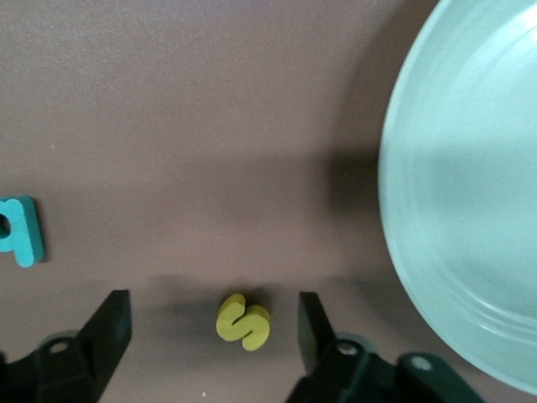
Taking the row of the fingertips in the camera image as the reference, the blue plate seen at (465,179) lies above it.
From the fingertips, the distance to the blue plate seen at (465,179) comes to 0.120 m.
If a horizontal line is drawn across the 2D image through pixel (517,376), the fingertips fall above it.
